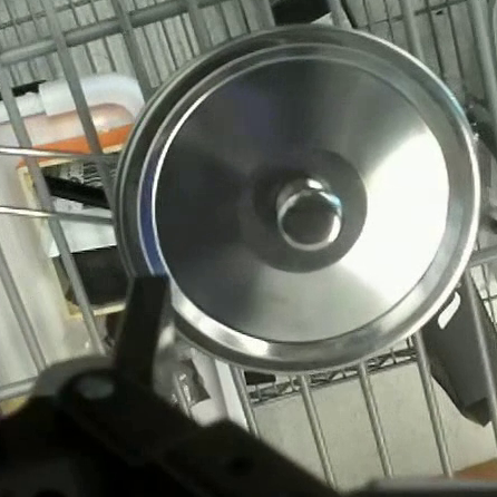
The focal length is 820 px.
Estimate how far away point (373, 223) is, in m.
0.230
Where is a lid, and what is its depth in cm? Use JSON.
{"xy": [298, 179], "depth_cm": 22.8}
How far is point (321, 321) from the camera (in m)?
0.231
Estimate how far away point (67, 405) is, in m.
0.110
